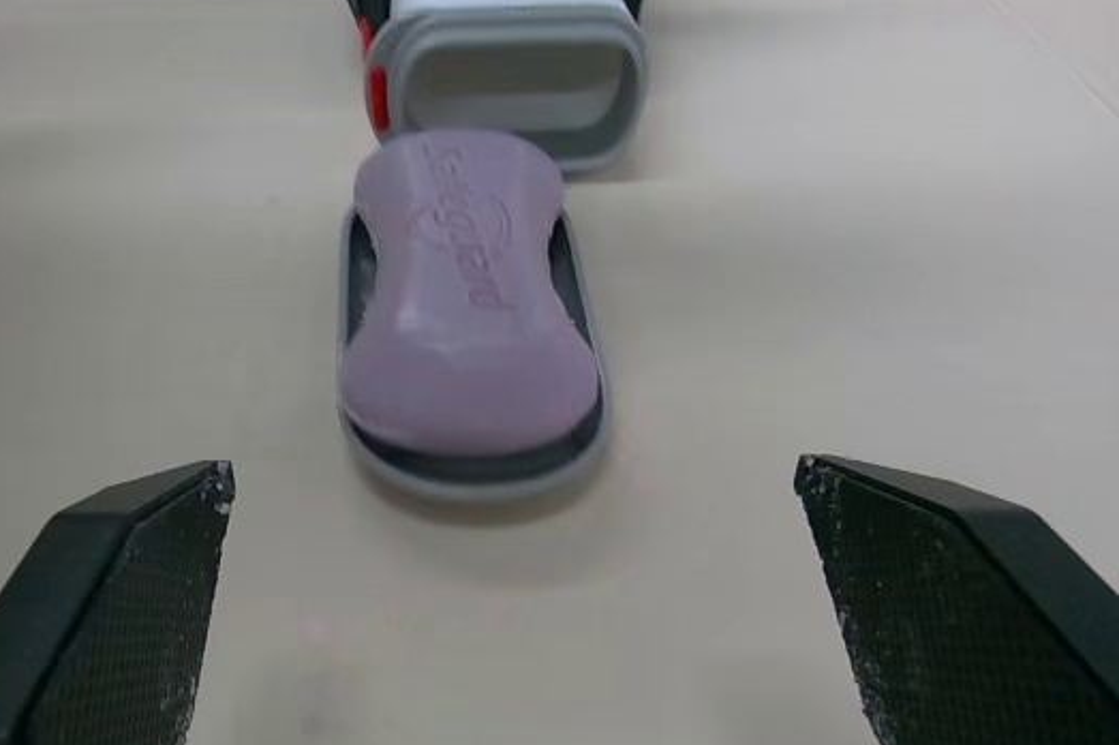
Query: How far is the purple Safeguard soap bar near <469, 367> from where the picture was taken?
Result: I'd estimate 15.3 centimetres.
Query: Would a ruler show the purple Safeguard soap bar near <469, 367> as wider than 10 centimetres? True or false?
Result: False
